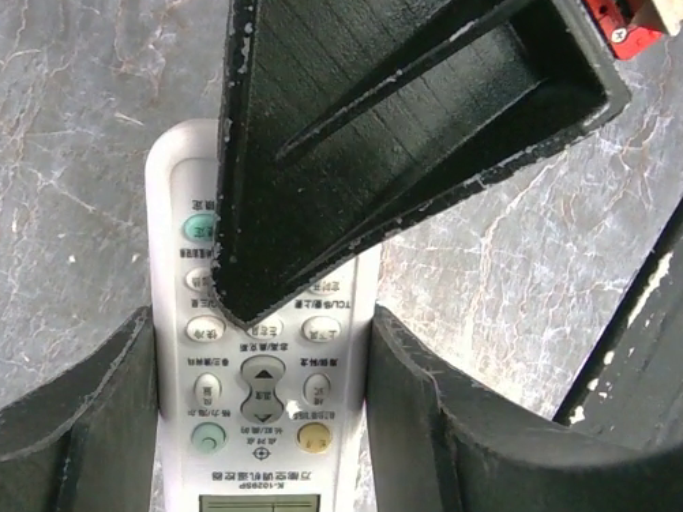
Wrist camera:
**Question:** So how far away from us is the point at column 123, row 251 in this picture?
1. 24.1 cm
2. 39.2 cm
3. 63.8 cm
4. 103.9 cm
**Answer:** 1

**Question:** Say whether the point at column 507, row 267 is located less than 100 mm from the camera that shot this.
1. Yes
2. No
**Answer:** 2

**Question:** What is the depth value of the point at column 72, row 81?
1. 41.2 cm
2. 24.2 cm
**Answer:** 2

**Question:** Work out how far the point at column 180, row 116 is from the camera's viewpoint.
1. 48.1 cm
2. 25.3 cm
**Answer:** 2

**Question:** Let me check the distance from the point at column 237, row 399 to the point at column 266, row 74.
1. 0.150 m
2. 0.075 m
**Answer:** 2

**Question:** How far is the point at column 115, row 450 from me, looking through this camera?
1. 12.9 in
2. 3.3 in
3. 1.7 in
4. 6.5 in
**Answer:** 2

